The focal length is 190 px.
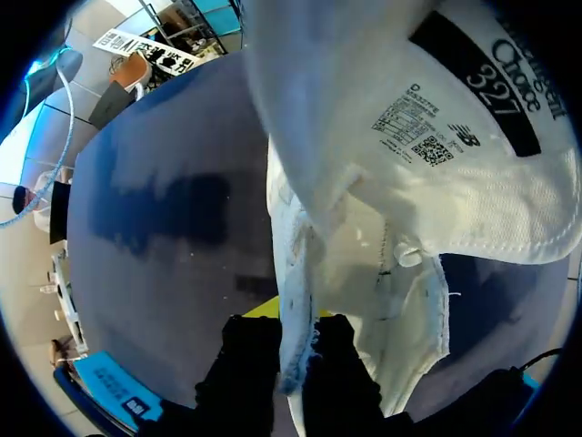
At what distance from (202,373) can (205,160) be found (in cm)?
28.0

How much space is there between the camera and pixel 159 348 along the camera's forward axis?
20.1 centimetres

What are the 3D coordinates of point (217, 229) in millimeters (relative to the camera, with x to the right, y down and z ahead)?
(-73, 7, 188)

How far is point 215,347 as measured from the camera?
0.594 ft

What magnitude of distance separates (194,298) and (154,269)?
7.7 cm

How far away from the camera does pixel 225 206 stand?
0.615ft

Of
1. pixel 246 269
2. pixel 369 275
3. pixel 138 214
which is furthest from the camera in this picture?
pixel 138 214

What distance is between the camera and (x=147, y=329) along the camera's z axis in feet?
0.680

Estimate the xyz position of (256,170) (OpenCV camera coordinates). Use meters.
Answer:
(-0.032, -0.052, 0.183)

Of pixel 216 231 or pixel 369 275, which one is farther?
pixel 216 231

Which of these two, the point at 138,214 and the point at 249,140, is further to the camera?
the point at 138,214

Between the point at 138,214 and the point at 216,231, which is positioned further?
the point at 138,214

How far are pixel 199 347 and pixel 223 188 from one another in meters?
0.197

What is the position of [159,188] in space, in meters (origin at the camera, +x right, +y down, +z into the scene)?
(-0.172, -0.045, 0.211)

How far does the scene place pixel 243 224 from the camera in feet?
0.598

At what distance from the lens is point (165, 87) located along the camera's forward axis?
0.235 m

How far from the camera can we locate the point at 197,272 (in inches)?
7.48

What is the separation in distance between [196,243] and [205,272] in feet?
0.108

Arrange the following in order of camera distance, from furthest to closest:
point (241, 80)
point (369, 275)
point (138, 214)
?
1. point (138, 214)
2. point (241, 80)
3. point (369, 275)

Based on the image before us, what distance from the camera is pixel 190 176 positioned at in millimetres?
200

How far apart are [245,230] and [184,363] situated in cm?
22.3

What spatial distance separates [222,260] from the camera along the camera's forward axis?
0.605 ft

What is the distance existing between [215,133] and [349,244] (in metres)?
0.190
